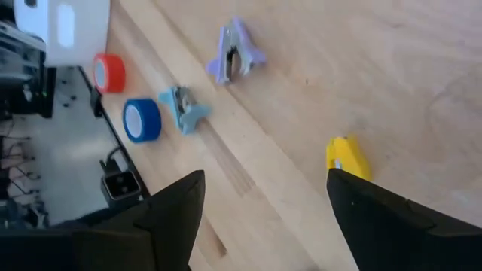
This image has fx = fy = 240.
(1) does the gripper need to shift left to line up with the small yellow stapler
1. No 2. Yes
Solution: 1
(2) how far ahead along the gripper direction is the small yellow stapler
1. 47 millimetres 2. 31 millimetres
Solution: 1
